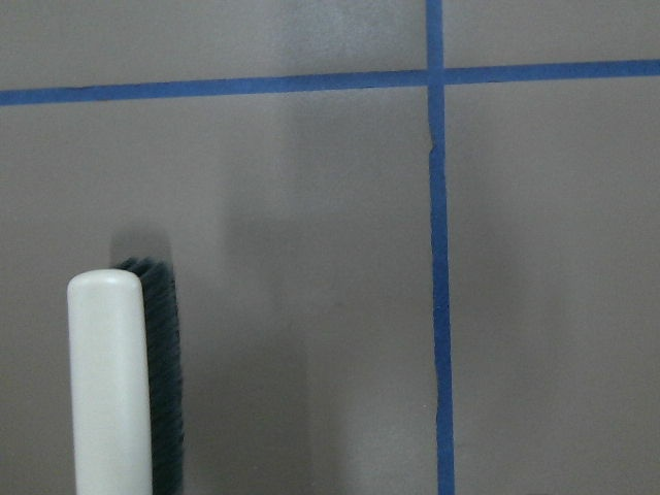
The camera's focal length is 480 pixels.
Which object lies further away from the lens, pixel (502, 451) or the brush located at (108, 382)? Pixel (502, 451).
Depth reading at pixel (585, 307)? In inches, please. 11.4 inches.
What's the distance to pixel (138, 22) from the camera position? In inches, please. 12.0 inches.
I want to know how far the brush located at (108, 382) is from pixel (502, 451). In inches, please. 9.1 inches.
For the log: distance between pixel (543, 20) and pixel (568, 261)? In inches, please. 5.9 inches.
Length of the straight line joining pixel (138, 22) and pixel (363, 166)? In inches, please. 6.7 inches.
